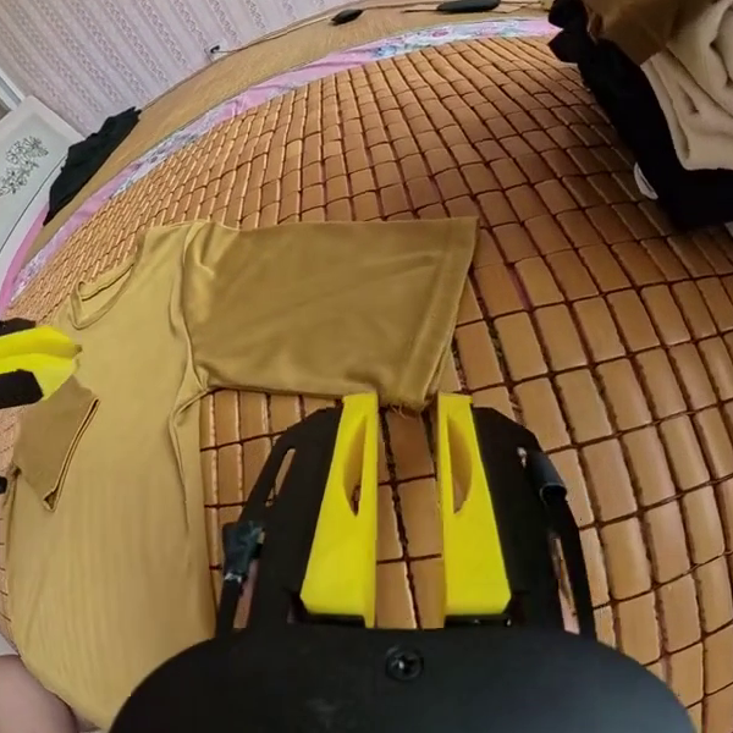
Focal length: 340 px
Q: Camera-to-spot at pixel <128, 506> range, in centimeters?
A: 26.2 cm
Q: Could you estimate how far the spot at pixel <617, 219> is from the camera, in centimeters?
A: 21.1 cm
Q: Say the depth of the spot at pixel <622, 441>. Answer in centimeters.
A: 15.5 cm
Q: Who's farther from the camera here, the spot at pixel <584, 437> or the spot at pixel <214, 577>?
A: the spot at pixel <214, 577>
